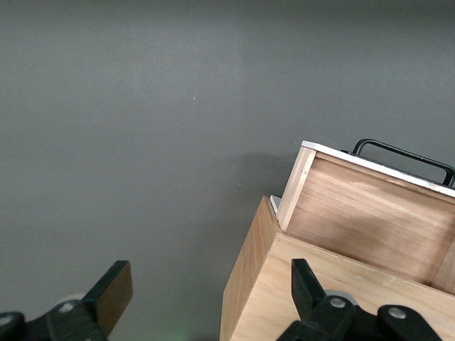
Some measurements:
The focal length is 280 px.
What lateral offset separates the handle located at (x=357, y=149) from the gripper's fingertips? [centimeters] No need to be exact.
Close to 21 cm right.
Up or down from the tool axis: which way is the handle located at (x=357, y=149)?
Shift up.
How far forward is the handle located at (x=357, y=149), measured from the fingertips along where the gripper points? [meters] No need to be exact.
Close to 0.27 m.
